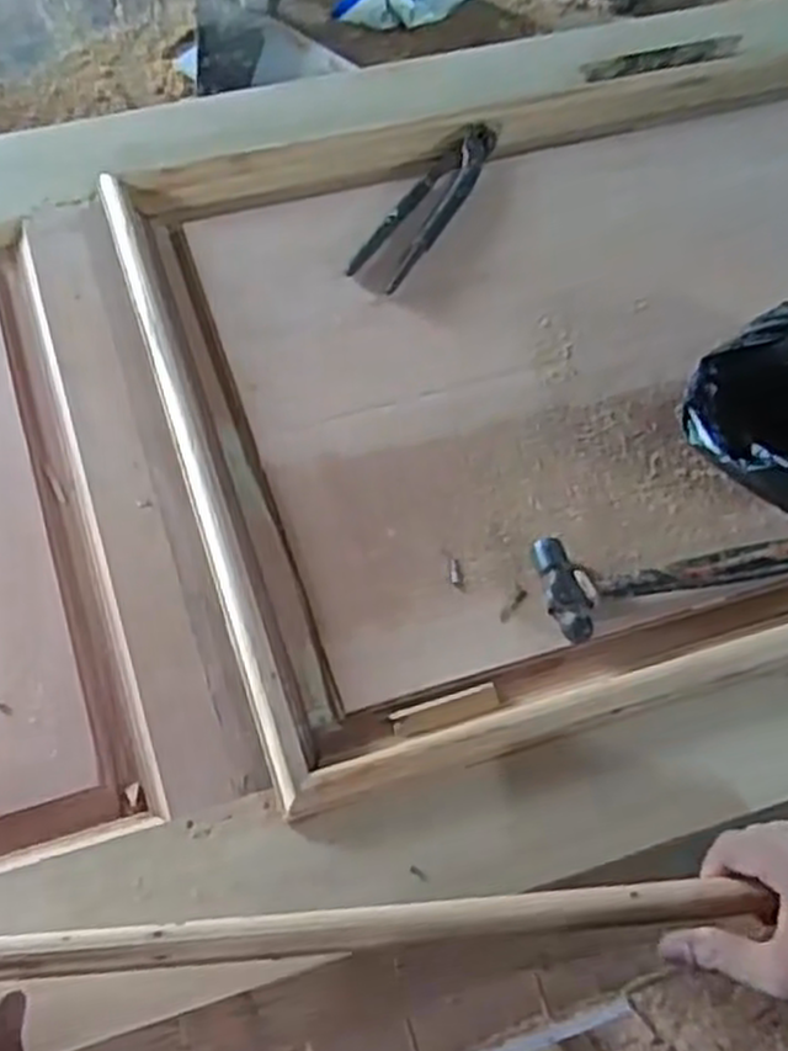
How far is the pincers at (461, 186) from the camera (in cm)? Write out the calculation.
Opposite edges: (474, 124), (351, 277)
True span ≈ 17.8 cm
Apparent span = √((474 - 351)² + (277 - 124)²) = 196 px
Focal length ≈ 940 px
Distance from the camera = focal length × true span / apparent span = 940 × 17.8 / 196 = 85.4 cm
